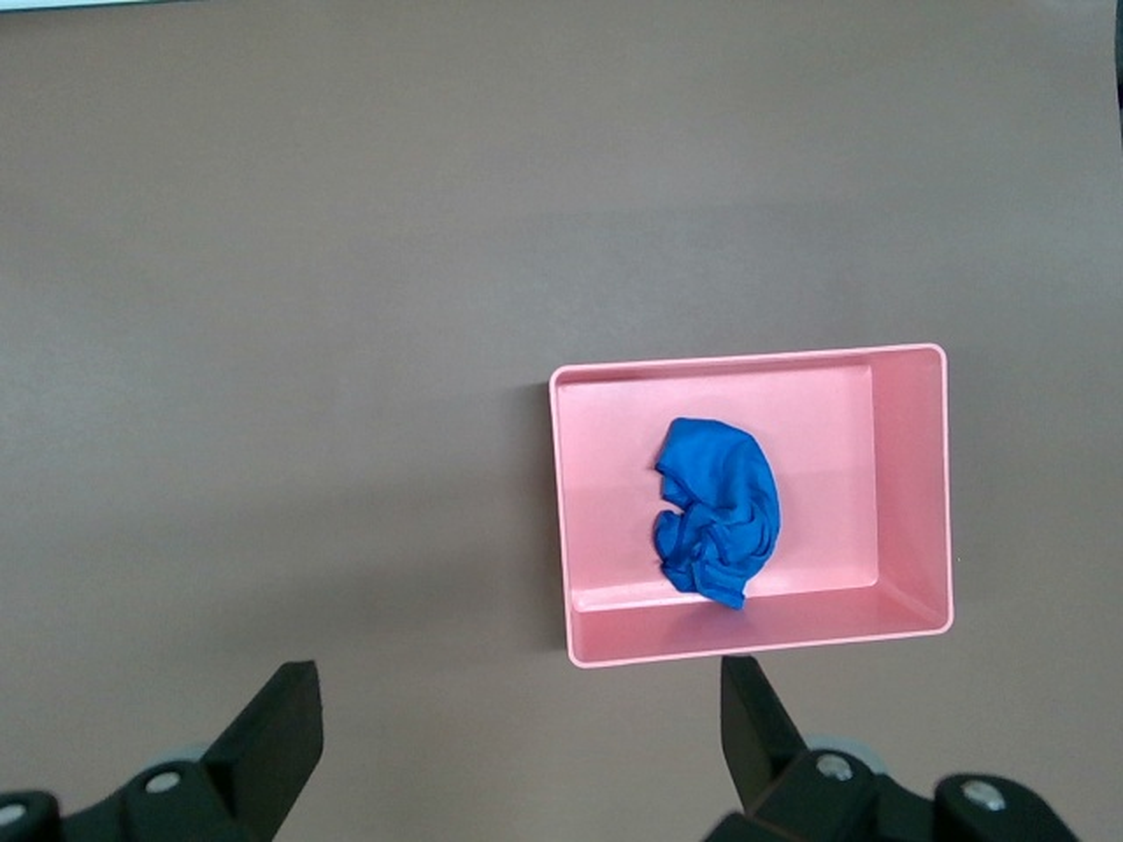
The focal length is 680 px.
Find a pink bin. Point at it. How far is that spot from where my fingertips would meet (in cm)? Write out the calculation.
Where the fingertips would meet: at (521, 670), depth ≈ 16.4 cm
Pink bin: at (848, 425), depth ≈ 64.5 cm
Ahead = object depth − fingertip depth = 64.5 − 16.4 = 48.1 cm
Right of the fingertips ≈ 28.0 cm
Down from the fingertips ≈ -5.8 cm
Straight-line distance = √(ahead² + right² + down²) = √(48.1² + 28.0² + (-5.8)²) = 56.0 cm
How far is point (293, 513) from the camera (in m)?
0.622
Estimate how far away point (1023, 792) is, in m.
0.096
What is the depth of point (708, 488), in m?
0.622
